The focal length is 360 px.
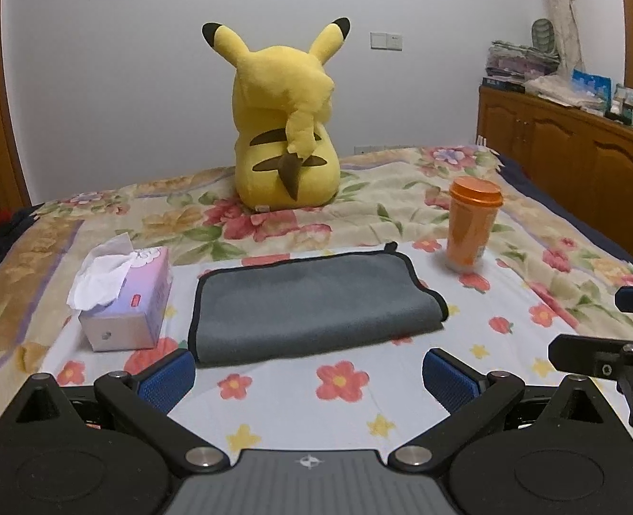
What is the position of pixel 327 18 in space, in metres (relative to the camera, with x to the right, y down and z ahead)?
(0.055, -1.157, 1.427)

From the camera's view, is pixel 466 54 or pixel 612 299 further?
pixel 466 54

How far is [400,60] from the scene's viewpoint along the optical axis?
1.598 metres

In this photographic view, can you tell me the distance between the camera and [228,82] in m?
1.494

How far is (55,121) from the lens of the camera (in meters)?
1.339

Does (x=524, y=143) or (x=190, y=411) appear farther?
(x=524, y=143)

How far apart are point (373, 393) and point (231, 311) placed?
0.645ft

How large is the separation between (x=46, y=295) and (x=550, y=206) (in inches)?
46.14

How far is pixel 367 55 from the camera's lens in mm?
1560

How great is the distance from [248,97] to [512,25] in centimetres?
190.2

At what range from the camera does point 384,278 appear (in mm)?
481

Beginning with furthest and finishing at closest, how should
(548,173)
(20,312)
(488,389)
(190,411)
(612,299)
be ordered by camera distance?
1. (548,173)
2. (612,299)
3. (20,312)
4. (190,411)
5. (488,389)

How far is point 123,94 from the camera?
1389 millimetres

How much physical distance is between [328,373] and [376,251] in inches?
9.94

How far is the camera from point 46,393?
0.071 meters

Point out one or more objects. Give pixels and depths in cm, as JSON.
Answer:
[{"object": "tissue box", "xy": [127, 302], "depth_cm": 36.1}, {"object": "orange lidded cup", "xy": [472, 231], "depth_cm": 47.6}, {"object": "yellow Pikachu plush", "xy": [287, 131], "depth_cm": 66.4}]

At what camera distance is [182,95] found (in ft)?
4.821

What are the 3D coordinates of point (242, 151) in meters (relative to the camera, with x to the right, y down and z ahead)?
(-0.163, -0.236, 0.751)
